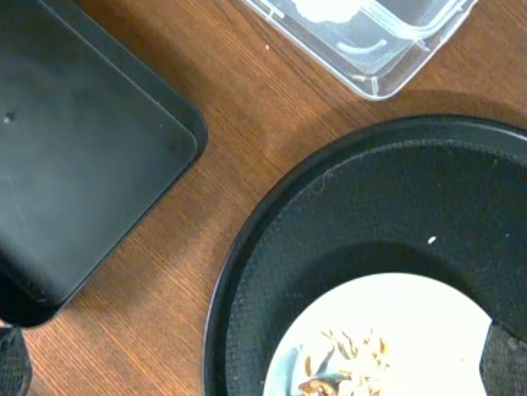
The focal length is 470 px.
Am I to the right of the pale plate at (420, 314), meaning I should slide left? no
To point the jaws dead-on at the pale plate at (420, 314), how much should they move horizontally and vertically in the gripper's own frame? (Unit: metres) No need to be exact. right: 0.12 m / down: 0.17 m
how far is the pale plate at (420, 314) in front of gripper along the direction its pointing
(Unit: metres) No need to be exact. around 0.20 m
